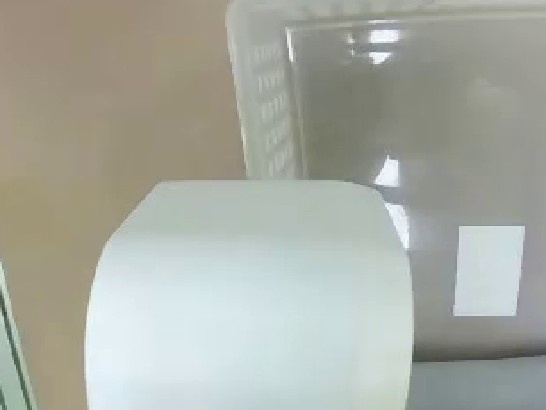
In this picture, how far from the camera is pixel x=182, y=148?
13.4in

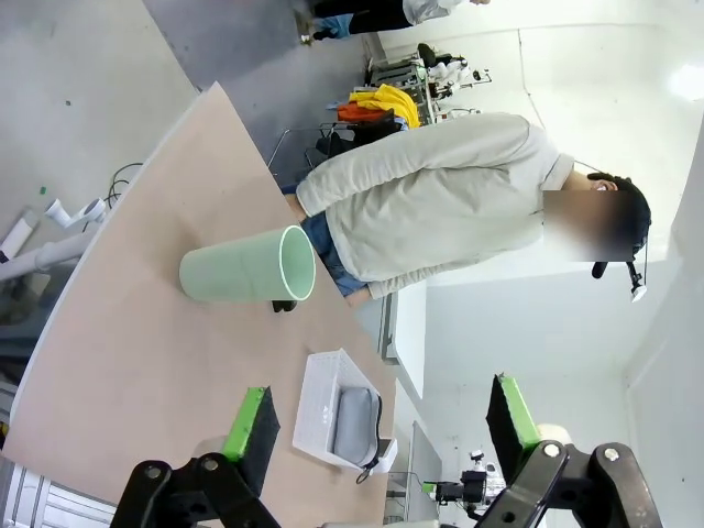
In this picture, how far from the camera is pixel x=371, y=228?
38.9in

